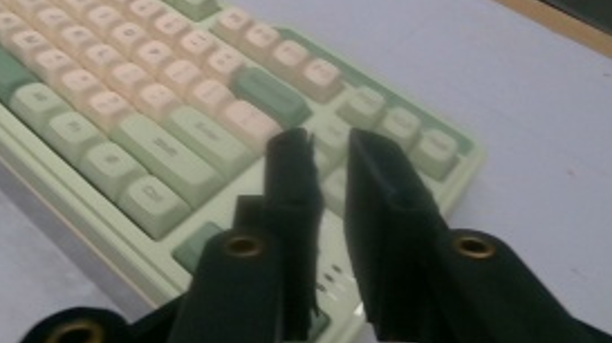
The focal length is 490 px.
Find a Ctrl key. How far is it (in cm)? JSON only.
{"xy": [155, 207], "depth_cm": 17.8}
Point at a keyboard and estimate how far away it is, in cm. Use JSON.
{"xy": [122, 81], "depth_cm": 21.7}
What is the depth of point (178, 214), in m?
0.181
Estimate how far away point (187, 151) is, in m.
0.197
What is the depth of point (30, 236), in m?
0.191
